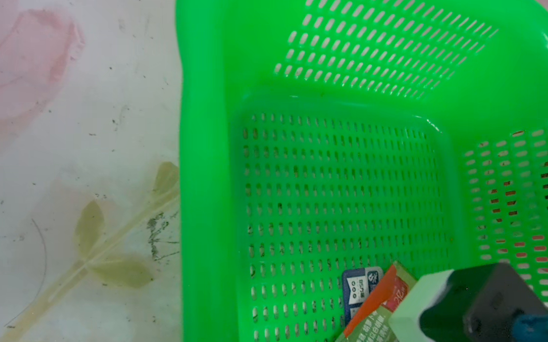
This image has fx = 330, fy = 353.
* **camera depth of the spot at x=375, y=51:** 21.4 centimetres
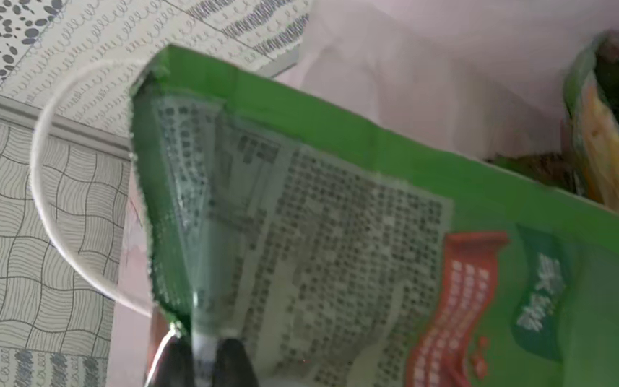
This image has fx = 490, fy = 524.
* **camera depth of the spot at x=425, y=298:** 12.7 centimetres
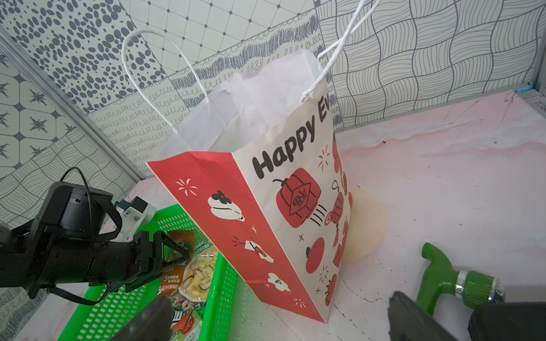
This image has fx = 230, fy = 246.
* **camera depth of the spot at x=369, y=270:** 32.5 centimetres
